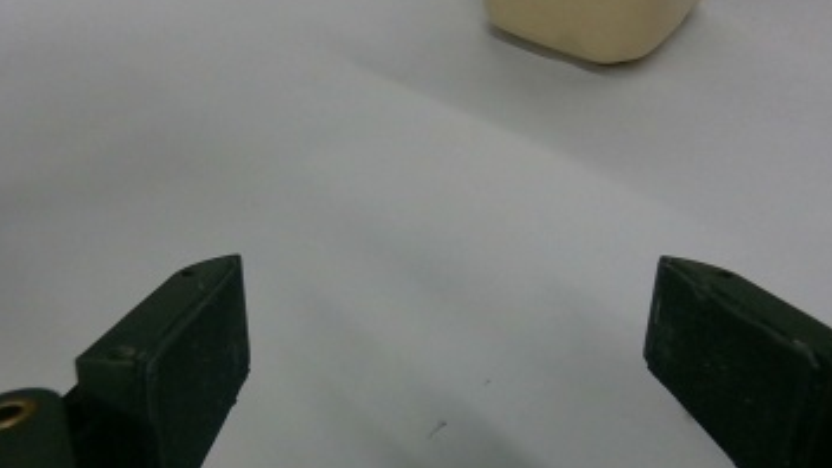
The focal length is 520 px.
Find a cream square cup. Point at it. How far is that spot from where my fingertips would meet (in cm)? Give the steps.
Where the fingertips would meet: pixel (441, 279), depth: about 11.2 cm
Cream square cup: pixel (599, 13), depth: about 19.7 cm
Ahead = object depth - fingertip depth = 19.7 - 11.2 = 8.5 cm
Right of the fingertips: about 6.8 cm
Down from the fingertips: about -9.8 cm
Total distance = sqrt(ahead^2 + right^2 + down^2) = sqrt(8.5^2 + 6.8^2 + (-9.8)^2) = 14.6 cm
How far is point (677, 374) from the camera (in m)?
0.090
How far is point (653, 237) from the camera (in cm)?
16.7
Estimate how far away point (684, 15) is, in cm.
21.4
